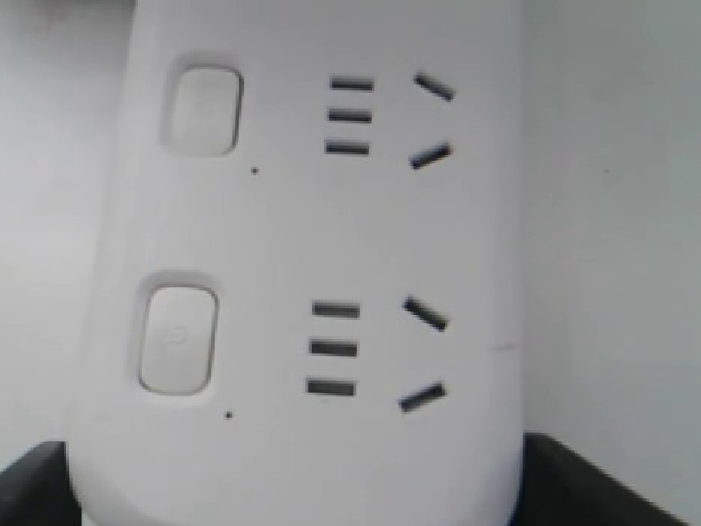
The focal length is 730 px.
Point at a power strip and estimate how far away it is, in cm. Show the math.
Location: (299, 392)
Edge pixels: (94, 284), (517, 284)
Size in the image = 517 - 94 = 423 px
True size ≈ 6.3 cm
Distance = focal length * true size / size in the image = 730 * 6.3 / 423 = 10.9 cm
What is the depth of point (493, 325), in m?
0.11
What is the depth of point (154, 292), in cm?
10.8
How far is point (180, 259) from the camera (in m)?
0.11
